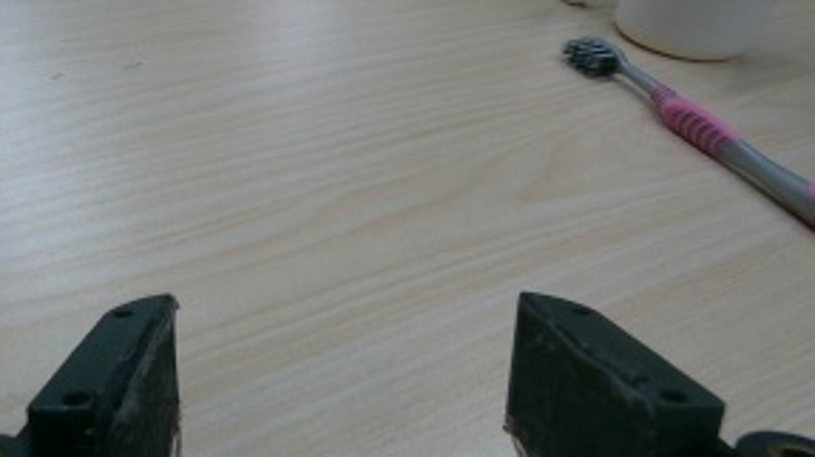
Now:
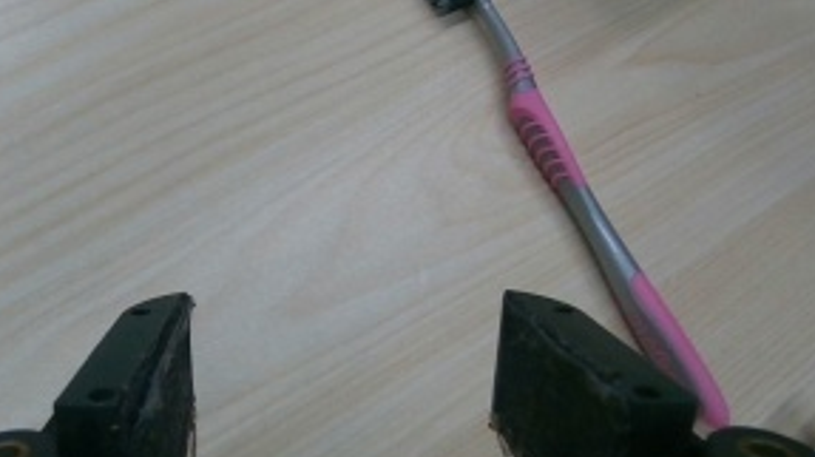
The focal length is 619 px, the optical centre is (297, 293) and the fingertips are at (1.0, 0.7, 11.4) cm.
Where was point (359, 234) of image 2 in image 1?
[563, 166]
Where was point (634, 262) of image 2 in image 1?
[805, 180]
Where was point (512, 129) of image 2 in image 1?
[666, 127]
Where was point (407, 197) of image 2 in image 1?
[598, 153]
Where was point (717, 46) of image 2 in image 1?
out of view
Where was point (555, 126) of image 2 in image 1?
[707, 114]
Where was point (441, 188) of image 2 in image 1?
[622, 151]
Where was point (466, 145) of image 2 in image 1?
[632, 133]
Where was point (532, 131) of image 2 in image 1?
[688, 117]
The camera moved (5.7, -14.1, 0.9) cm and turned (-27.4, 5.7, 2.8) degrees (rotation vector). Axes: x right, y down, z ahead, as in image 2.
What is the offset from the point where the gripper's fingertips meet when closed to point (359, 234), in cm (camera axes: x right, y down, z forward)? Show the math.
In image 1: (563, 166)
Lens distortion: small
With the camera's turn undone = (563, 166) rotated by (27.4, -5.7, -2.8) degrees = (534, -209)
Disparity in y = -209 - 234 = -443 px
Pixels from centre = -209 - 293 = -502 px
Depth = (focal length * move down - pixels from centre * move ahead) / disparity = (619 * (-14.1) - (-502) * 0.9) / (-443) = (-8727.9 - (-451.8)) / (-443) = -8276.1 / (-443) = 18.7 cm
Right of the camera = (x - centre x) * depth / focal length = (359 - 297) * 18.7 / 619 = 1.9 cm
Down from the camera = (y - centre y) * depth / focal length = (234 - 293) * 18.7 / 619 = -1.8 cm
Offset = (right, down, depth) - fingertips = (1.9, -1.8, 18.7) - (1.0, 0.7, 11.4) = (0.9, -2.5, 7.3) cm
Between the fingers? no
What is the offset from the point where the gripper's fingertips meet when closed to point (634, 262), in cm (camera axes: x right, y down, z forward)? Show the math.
In image 1: (805, 180)
Lens distortion: small
With the camera's turn undone = (805, 180) rotated by (27.4, -5.7, -2.8) degrees = (799, -189)
Disparity in y = -189 - 262 = -451 px
Pixels from centre = -189 - 293 = -482 px
Depth = (focal length * move down - pixels from centre * move ahead) / disparity = (619 * (-14.1) - (-482) * 0.9) / (-451) = (-8727.9 - (-433.8)) / (-451) = -8294.1 / (-451) = 18.4 cm
Right of the camera = (x - centre x) * depth / focal length = (634 - 297) * 18.4 / 619 = 10.0 cm
Down from the camera = (y - centre y) * depth / focal length = (262 - 293) * 18.4 / 619 = -0.9 cm
Offset = (right, down, depth) - fingertips = (10.0, -0.9, 18.4) - (1.0, 0.7, 11.4) = (9.0, -1.6, 7.0) cm
Between the fingers? no
